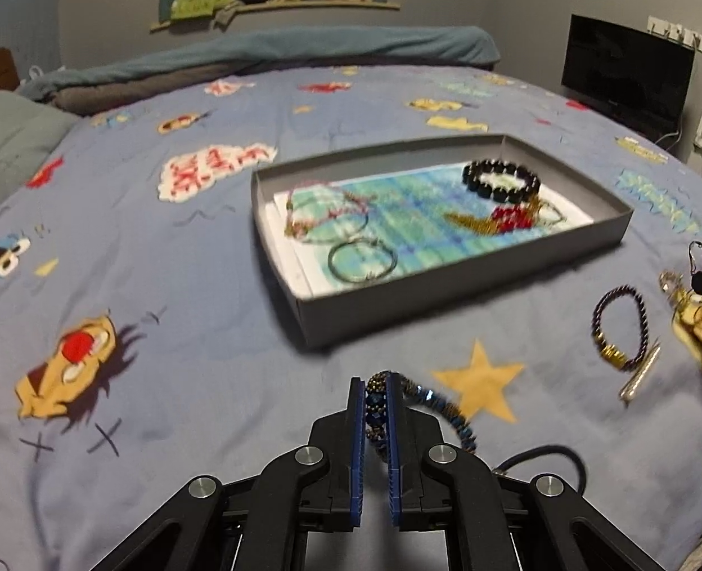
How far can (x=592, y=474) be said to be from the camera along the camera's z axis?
4.89 inches

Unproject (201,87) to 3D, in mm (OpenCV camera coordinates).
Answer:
(-440, -574, 817)

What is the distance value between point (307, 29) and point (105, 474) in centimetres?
130.9

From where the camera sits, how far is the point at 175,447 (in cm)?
13.1

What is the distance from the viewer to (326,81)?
0.780 metres

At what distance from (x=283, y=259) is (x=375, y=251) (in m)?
0.065

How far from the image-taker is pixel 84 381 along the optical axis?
157mm

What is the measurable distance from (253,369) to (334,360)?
1.66 inches

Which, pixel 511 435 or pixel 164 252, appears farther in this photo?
pixel 164 252

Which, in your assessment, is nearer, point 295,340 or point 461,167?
point 295,340

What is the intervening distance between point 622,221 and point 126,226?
1.498 ft

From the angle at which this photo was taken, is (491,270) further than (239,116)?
No

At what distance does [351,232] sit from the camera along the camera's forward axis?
26.3cm

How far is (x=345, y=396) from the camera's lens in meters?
0.160

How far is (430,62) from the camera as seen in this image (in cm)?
105.9

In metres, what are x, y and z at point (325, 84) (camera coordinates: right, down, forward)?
(-0.070, -0.493, 0.750)

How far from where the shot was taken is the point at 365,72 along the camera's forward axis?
885 mm
